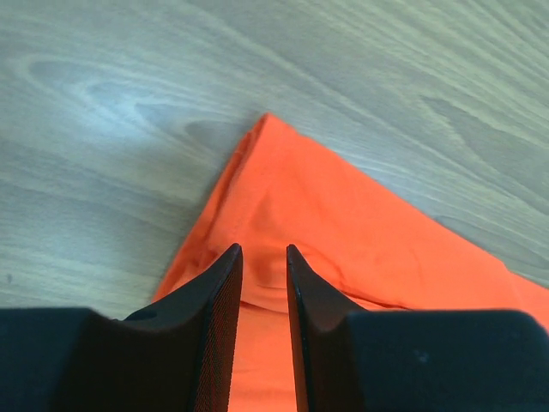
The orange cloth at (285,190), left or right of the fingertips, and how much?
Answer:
right 0.5 inches
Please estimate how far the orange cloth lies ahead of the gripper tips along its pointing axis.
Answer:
about 2.2 inches
